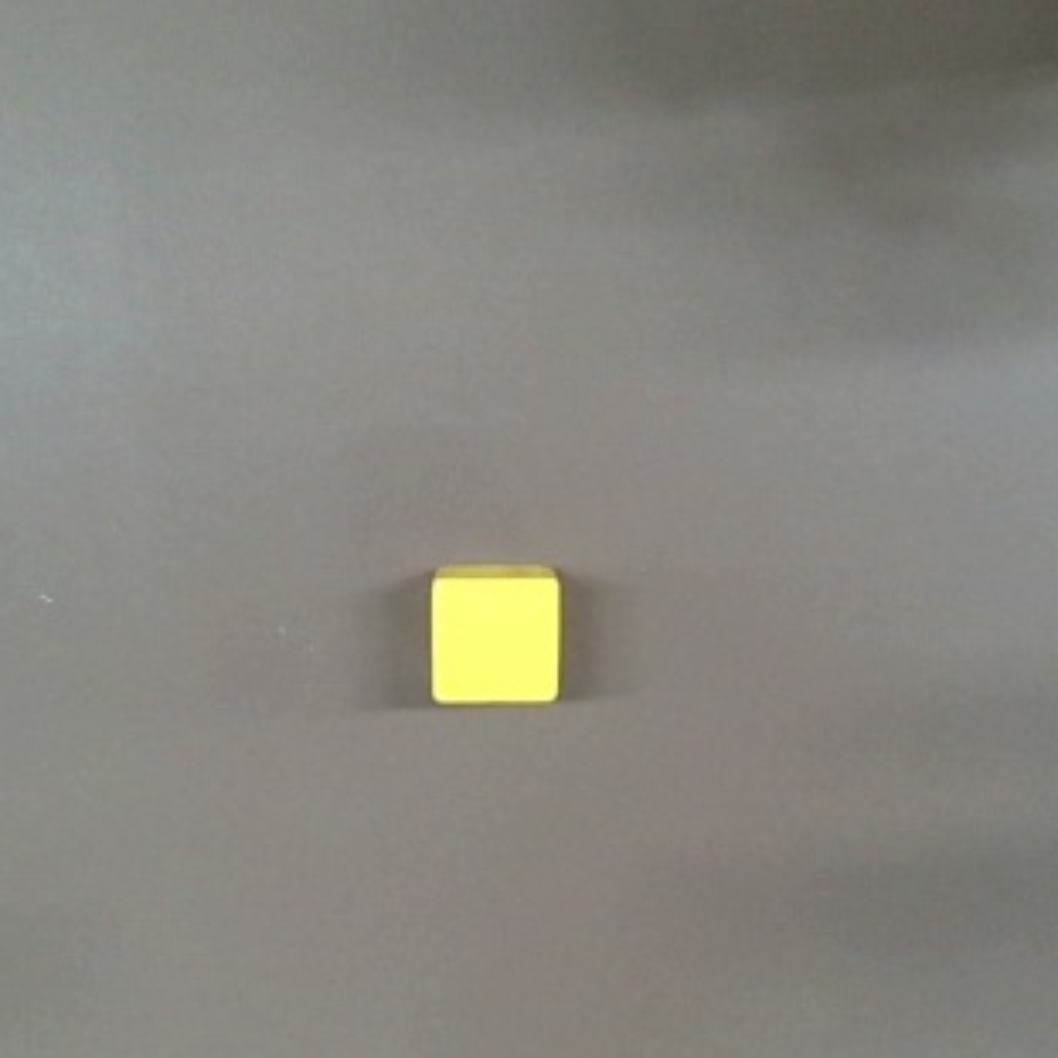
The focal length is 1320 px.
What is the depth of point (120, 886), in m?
0.588
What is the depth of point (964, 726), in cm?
57.4
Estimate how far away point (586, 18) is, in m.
0.512
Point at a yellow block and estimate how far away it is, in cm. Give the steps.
Location: (494, 614)
Edges: (496, 566), (496, 702)
Span in pixels = 702 - 566 = 136 px
Actual span ~ 5.4 cm
Distance = focal length * actual span / span in pixels = 1320 * 5.4 / 136 = 52.4 cm
